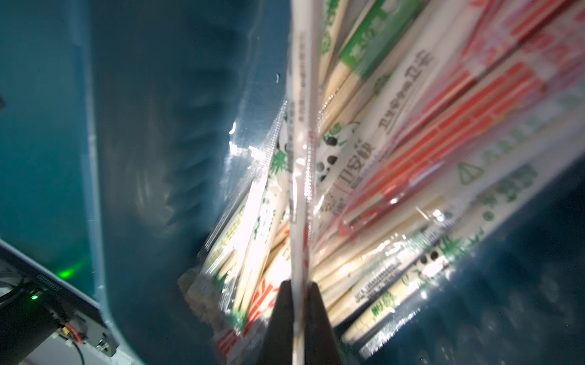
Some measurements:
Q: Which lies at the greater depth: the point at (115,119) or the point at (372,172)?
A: the point at (372,172)
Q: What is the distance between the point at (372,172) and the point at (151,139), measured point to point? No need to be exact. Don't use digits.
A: eighty-three millimetres
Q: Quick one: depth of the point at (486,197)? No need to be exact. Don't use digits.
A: eighty-four millimetres
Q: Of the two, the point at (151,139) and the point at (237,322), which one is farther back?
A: the point at (237,322)
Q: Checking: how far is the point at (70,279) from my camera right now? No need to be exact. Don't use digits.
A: two hundred fifty-eight millimetres
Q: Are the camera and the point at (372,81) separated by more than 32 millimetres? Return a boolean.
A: true
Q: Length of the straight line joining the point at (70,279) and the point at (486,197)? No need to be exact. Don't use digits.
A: three hundred seventy-eight millimetres
